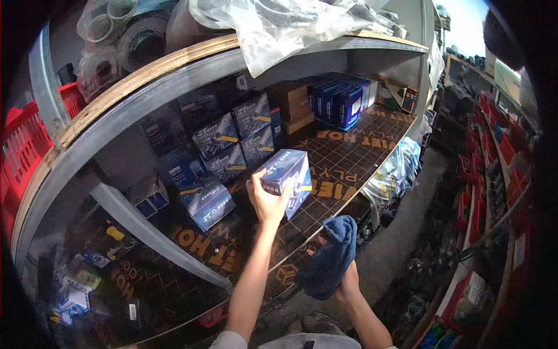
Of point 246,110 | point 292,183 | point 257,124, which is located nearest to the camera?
point 292,183

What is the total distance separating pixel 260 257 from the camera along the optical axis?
33.0cm

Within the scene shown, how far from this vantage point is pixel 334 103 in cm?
65.6

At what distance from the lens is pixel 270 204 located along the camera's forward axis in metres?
0.35

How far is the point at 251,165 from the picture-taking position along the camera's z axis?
0.62 m

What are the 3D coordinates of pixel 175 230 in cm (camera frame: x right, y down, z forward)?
(-31.1, 17.0, 48.2)

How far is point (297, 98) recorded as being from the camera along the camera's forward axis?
0.70 meters

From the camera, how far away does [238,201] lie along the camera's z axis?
1.773ft

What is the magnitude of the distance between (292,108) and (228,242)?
1.836 ft

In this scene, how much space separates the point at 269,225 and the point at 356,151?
17.58 inches

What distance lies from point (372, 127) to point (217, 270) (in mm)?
806

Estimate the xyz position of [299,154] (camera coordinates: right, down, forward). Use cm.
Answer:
(6.0, -5.1, 41.3)

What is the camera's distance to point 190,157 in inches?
21.08

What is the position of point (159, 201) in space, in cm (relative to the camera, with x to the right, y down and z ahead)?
(-40.6, 8.9, 53.5)

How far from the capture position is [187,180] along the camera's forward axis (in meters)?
0.56

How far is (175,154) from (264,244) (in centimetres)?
39.6

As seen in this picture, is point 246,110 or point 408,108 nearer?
point 246,110

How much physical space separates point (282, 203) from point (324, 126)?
1.731ft

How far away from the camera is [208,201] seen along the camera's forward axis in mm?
435

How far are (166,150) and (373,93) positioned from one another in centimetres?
103.2

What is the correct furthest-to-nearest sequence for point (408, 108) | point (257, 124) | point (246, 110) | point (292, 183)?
1. point (408, 108)
2. point (257, 124)
3. point (246, 110)
4. point (292, 183)

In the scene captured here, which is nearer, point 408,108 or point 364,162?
point 364,162
